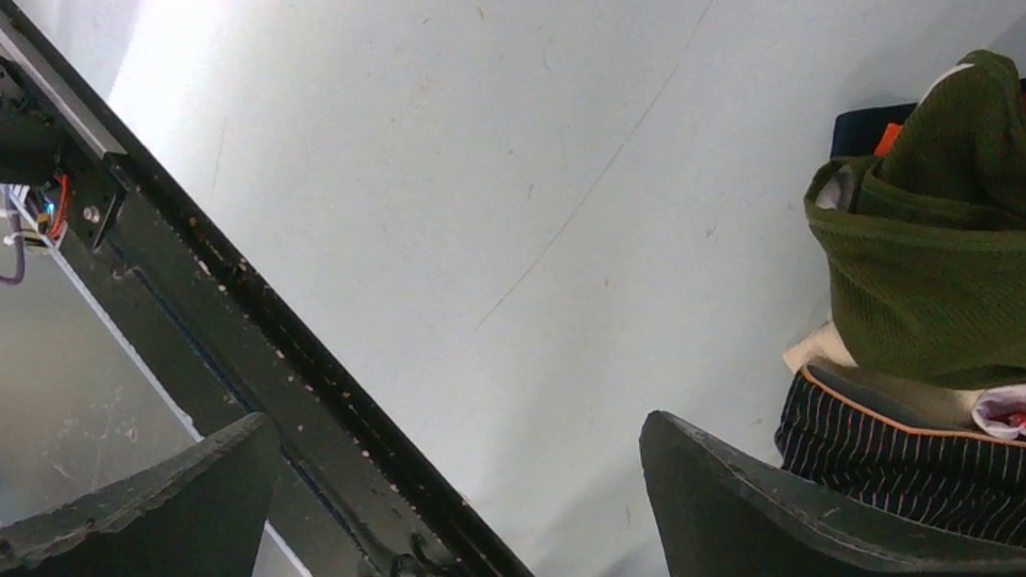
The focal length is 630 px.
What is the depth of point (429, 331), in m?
0.421
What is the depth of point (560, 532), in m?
0.398
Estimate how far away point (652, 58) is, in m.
0.332
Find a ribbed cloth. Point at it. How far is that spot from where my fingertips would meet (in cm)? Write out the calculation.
Where the fingertips would meet: at (459, 422), depth ~ 14.9 cm
Ribbed cloth: at (941, 232), depth ~ 24.4 cm
Forward = object depth - fingertip depth = 24.4 - 14.9 = 9.5 cm
Right of the fingertips ~ 19.0 cm
Down from the fingertips ~ -6.4 cm
Straight-line distance = sqrt(forward**2 + right**2 + down**2) = sqrt(9.5**2 + 19.0**2 + (-6.4)**2) = 22.2 cm
